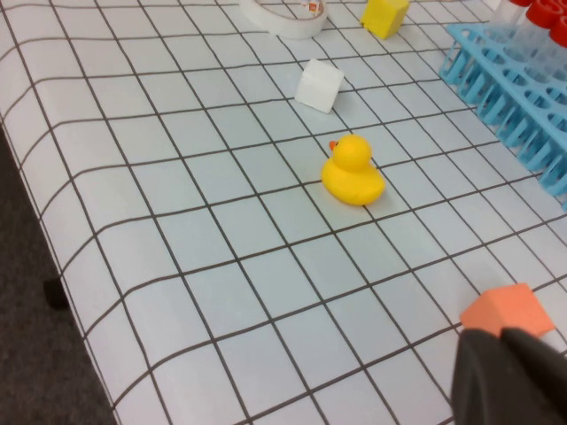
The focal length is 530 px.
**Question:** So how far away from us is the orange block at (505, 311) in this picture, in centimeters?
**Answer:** approximately 33.8 centimeters

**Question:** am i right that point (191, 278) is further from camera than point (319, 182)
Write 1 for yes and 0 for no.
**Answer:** 0

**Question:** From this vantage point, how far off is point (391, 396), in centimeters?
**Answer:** approximately 32.1 centimeters

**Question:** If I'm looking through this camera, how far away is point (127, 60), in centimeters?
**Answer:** approximately 45.0 centimeters

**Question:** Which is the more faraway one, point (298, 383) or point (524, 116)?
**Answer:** point (524, 116)

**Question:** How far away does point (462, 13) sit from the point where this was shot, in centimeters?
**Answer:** approximately 69.8 centimeters

